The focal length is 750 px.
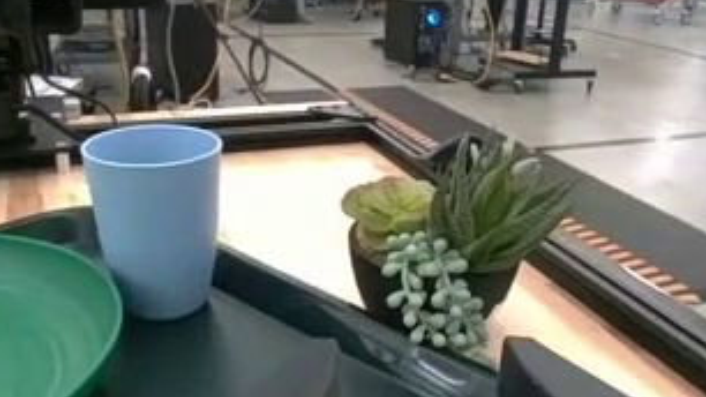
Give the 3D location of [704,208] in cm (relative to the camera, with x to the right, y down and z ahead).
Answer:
(121.7, 3.9, 260.1)

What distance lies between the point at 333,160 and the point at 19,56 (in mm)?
294

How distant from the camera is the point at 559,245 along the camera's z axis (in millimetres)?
552

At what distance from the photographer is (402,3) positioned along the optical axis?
387.5 centimetres

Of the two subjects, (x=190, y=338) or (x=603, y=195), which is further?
(x=603, y=195)

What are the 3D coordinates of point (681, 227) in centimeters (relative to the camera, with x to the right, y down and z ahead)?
(108.7, 9.8, 248.4)

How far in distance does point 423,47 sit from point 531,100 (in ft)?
2.039

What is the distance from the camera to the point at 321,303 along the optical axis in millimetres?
438

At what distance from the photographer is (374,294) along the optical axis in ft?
1.421

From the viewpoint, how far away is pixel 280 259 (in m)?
0.534

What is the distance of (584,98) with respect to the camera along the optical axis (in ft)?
12.371

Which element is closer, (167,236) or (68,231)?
(167,236)

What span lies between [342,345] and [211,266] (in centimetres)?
9.5

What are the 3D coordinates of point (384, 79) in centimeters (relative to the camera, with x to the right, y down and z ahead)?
(14.9, -57.3, 369.0)

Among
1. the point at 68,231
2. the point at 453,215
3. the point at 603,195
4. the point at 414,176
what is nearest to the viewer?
the point at 453,215

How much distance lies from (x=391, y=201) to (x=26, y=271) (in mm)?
223

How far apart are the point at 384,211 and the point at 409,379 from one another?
0.100 m

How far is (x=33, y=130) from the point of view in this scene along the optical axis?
68.9cm

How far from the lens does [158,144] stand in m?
0.458

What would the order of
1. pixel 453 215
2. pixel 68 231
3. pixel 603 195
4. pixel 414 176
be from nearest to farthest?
pixel 453 215 → pixel 68 231 → pixel 414 176 → pixel 603 195

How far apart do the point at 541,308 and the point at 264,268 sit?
0.602ft

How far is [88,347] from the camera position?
390mm

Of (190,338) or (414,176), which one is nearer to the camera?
(190,338)
